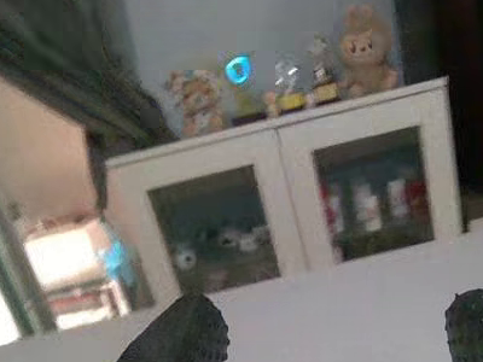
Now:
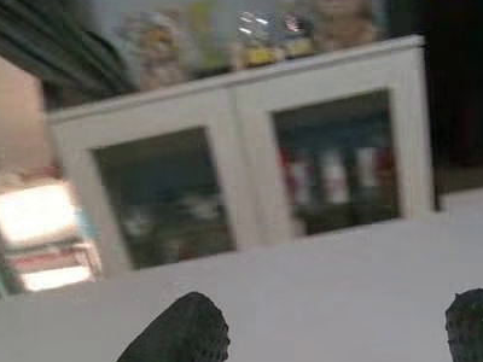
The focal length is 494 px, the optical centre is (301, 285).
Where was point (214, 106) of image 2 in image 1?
[260, 147]
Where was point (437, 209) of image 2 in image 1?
[465, 232]
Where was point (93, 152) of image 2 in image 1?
[149, 193]
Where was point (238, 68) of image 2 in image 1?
[274, 113]
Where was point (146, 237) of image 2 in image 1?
[193, 270]
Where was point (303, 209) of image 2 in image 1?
[340, 238]
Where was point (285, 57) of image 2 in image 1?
[315, 102]
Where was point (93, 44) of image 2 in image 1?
[136, 96]
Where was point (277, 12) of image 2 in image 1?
[306, 63]
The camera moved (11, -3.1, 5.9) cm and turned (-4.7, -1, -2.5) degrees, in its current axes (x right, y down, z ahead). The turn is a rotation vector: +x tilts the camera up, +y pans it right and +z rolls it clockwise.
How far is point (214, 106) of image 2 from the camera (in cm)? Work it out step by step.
Same point in image 1: (260, 147)
Lens distortion: small
With the camera's turn undone = (260, 147) rotated by (4.7, 1, 2.5) degrees = (275, 101)
Parallax in x = 275 − 214 = 61 px
Pixels from centre = 275 − 301 = -26 px
Depth = (focal length × move right − pixels from centre × move ahead) ÷ parallax = (494 × 11 − (-26) × 5.9) ÷ 61 = (5434 − (-153.4)) ÷ 61 = 5587.4 ÷ 61 = 91.6 cm
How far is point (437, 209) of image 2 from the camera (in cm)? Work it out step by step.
Same point in image 1: (465, 232)
Lens distortion: small
With the camera's turn undone = (465, 232) rotated by (4.7, 1, 2.5) degrees = (480, 198)
Parallax in x = 480 − 437 = 43 px
Pixels from centre = 480 − 301 = 179 px
Depth = (focal length × move right − pixels from centre × move ahead) ÷ parallax = (494 × 11 − 179 × 5.9) ÷ 43 = (5434 − 1056.1) ÷ 43 = 4377.9 ÷ 43 = 101.8 cm
